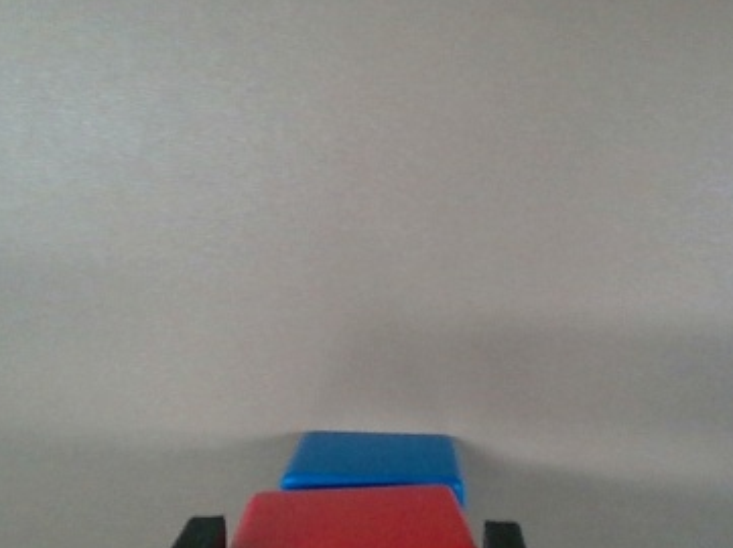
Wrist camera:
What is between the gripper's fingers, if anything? A red block
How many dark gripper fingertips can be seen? Two
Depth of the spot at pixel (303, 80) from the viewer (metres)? Roughly 0.247 meters.
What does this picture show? A red block sits between two dark gripper fingertips at the bottom of the view, with a blue block just beyond it on a plain grey surface.
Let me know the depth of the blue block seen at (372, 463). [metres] Roughly 0.221 meters.
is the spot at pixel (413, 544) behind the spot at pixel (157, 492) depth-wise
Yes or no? No.
